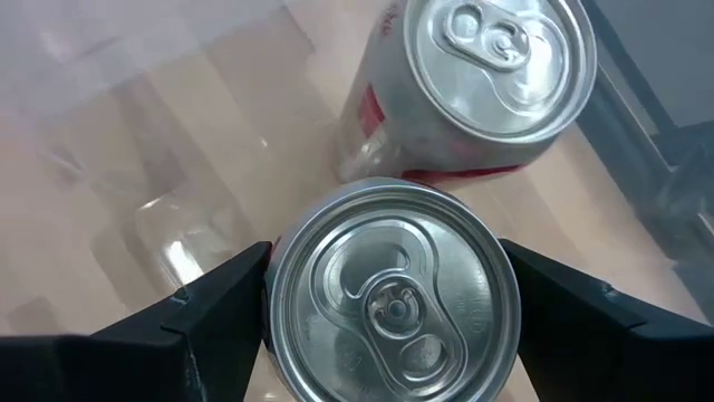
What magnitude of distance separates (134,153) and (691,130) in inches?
14.43

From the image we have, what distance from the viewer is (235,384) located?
0.260 ft

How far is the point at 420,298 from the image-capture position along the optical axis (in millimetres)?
79

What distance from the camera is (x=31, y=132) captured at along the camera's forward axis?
0.615 ft

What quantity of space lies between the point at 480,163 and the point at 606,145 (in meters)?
0.207

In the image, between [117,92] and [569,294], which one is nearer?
[569,294]

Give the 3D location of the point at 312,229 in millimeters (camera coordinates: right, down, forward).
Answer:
(-9, 6, 78)

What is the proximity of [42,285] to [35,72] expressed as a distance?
0.113 metres

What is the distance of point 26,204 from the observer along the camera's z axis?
183mm

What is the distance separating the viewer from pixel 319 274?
78 mm

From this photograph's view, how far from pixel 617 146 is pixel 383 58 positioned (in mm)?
230

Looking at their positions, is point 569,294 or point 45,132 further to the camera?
point 45,132

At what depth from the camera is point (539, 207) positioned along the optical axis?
231mm

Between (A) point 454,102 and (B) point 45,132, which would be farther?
(B) point 45,132

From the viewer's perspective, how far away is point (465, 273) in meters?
0.081

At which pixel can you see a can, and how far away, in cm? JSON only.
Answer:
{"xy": [392, 293], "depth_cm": 7.8}

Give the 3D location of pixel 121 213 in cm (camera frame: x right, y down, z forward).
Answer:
(-12.3, 0.7, 19.0)

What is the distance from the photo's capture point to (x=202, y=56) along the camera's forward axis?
0.208 m
